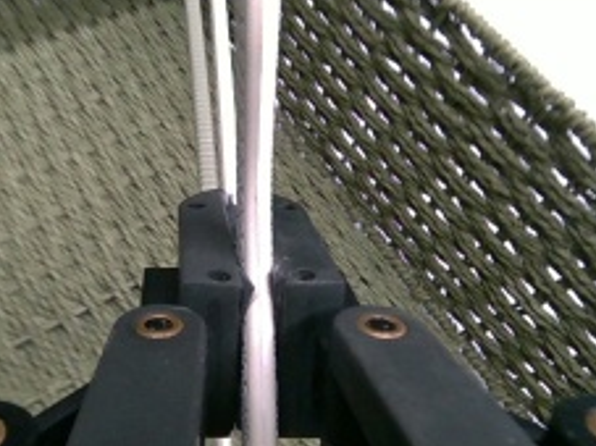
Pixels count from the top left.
Input: What depth would a depth sensor at the camera report for the surface at column 108, row 400?
Output: It's about 0.060 m away.
Input: please estimate depth for the surface at column 48, row 232
Output: The camera is 0.238 m from the surface at column 48, row 232.
Input: The surface at column 269, row 379 is how far from the camera?
Output: 0.084 m from the camera.
Input: Need depth of the surface at column 300, row 358 from the camera.
Output: I'd say 0.087 m.
Input: how about the surface at column 526, row 229, is it farther than 0.09 m from the camera
Return a boolean.
Output: true
Input: How much is the distance from the surface at column 108, row 400 to the surface at column 300, row 358?
Output: The distance is about 0.034 m.
Input: Estimate depth: the surface at column 326, row 153.
Output: About 0.296 m from the camera.
Input: Looking at this photo, what's the depth of the surface at column 326, row 61?
Output: Maybe 0.271 m.
